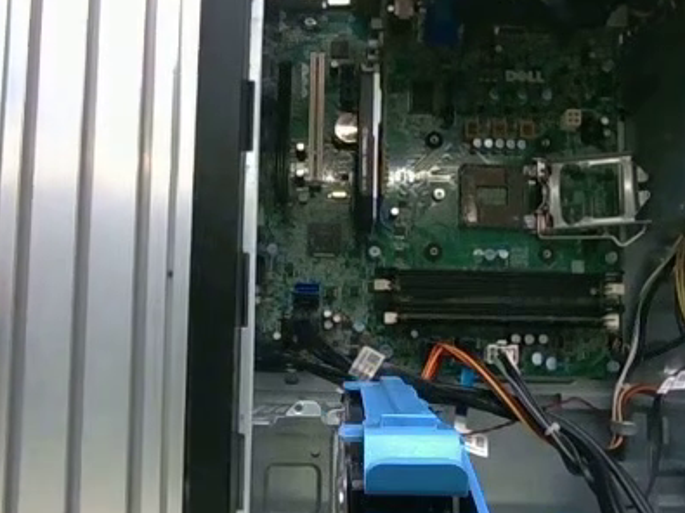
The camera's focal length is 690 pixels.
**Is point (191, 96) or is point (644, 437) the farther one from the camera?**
point (191, 96)

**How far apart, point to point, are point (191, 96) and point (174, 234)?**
98 millimeters

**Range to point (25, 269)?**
466 millimeters

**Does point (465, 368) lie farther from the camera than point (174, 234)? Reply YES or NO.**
NO

